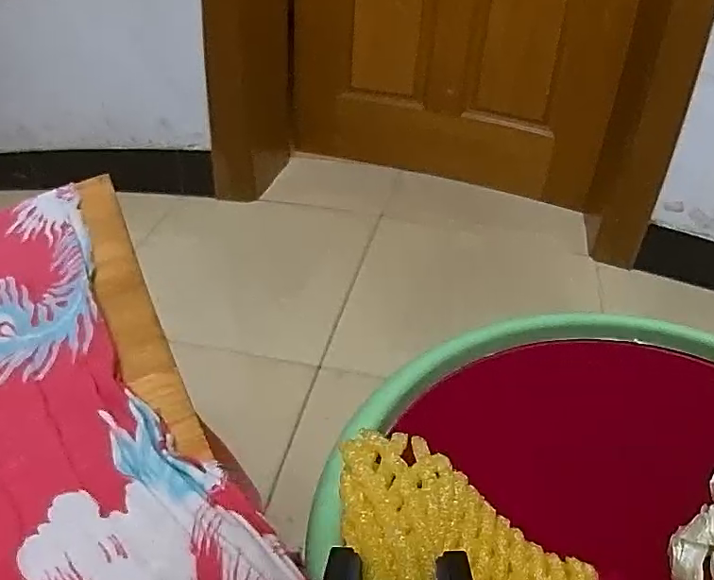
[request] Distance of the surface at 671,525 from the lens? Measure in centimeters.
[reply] The depth is 29.6 centimeters.
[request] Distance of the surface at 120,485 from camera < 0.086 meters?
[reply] no
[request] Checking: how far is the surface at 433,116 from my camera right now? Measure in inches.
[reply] Looks like 54.7 inches.
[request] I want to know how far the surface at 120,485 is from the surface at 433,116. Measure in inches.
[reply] They're about 53.0 inches apart.
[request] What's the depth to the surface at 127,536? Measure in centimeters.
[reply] 14.8 centimeters, roughly.
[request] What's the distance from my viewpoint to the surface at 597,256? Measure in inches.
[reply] That's 48.7 inches.
